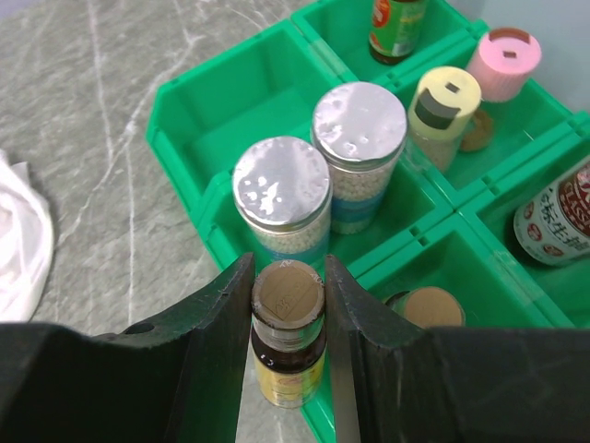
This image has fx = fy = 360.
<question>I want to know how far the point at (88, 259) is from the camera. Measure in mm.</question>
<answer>about 363 millimeters</answer>
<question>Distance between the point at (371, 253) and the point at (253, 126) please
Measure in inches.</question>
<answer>about 8.3 inches</answer>
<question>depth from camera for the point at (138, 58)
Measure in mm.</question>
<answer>about 446 millimeters</answer>
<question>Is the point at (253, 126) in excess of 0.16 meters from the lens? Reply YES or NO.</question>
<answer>YES</answer>
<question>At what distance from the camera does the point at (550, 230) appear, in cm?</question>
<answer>about 26.6 centimeters</answer>
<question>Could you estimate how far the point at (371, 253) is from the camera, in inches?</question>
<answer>about 10.4 inches</answer>
